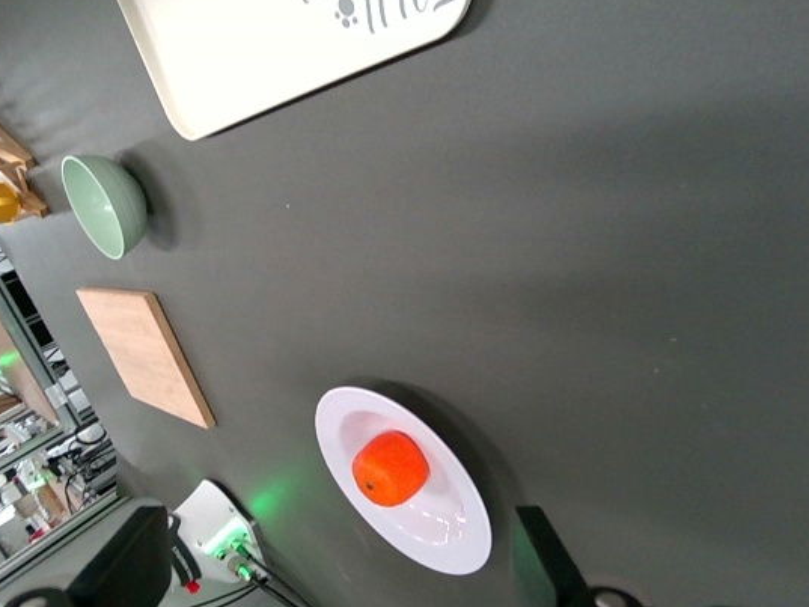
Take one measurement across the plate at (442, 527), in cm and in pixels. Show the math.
Real size ≈ 21.5 cm
Edges: (326, 393), (481, 566)
Apparent size = sqrt((481 - 326)^2 + (566 - 393)^2) = 232 px
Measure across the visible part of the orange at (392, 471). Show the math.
Real size ≈ 6.3 cm
Edges: (366, 445), (414, 493)
Apparent size = sqrt((414 - 366)^2 + (493 - 445)^2) = 68 px
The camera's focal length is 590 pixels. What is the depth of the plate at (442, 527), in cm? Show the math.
Depth = focal length * real size / apparent size = 590 * 21.5 / 232 = 54.7 cm
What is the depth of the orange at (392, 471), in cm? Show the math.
Depth = focal length * real size / apparent size = 590 * 6.3 / 68 = 54.7 cm
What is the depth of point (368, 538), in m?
0.753
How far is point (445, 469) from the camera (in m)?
0.531
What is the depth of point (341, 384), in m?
0.620
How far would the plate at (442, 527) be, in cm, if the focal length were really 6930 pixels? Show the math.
Depth = focal length * real size / apparent size = 6930 * 21.5 / 232 = 642.2 cm
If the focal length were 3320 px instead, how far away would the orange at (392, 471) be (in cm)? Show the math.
Depth = focal length * real size / apparent size = 3320 * 6.3 / 68 = 307.6 cm
